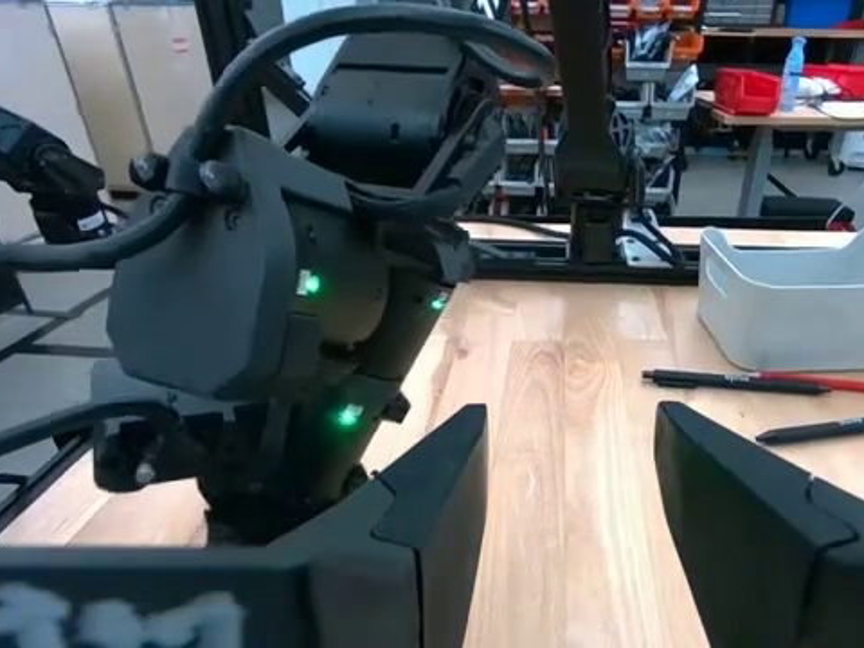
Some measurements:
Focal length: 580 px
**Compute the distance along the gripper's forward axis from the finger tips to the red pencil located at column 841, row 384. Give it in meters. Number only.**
0.314

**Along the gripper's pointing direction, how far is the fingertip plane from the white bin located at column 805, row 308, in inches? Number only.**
12.8

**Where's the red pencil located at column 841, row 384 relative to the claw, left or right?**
right

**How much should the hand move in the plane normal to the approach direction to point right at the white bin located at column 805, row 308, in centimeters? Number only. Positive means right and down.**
[21.1, 8.6]

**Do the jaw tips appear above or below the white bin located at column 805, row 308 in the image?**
below

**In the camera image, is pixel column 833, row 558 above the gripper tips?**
no

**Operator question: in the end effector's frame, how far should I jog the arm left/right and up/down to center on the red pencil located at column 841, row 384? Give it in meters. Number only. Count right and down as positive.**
[0.246, 0.146]

